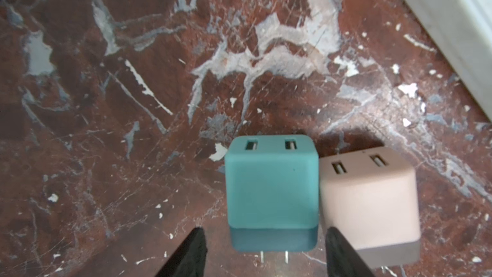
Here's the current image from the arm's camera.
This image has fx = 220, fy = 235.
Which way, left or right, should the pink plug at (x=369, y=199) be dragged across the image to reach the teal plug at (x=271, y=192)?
left
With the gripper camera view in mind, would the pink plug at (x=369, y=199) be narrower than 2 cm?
no
